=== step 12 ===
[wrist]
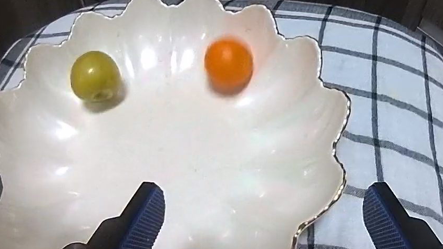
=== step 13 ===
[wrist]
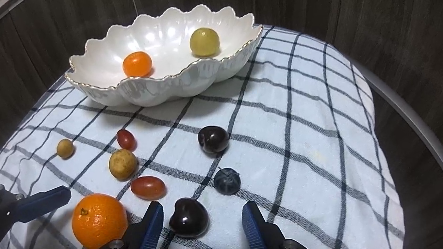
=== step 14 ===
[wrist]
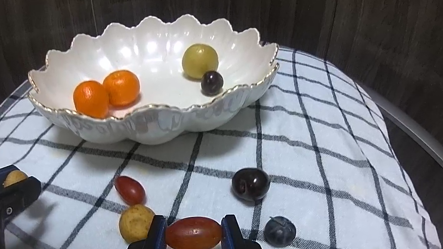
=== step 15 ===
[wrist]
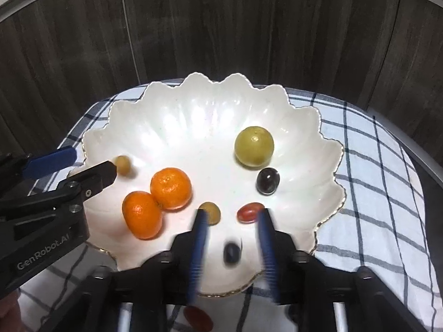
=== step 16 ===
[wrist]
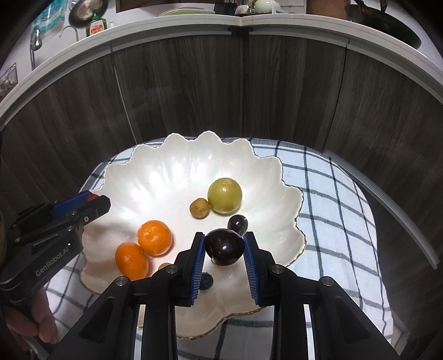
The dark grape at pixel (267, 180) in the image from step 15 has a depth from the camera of 23.1 centimeters.
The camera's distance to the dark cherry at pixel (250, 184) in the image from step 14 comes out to 16.1 centimeters.
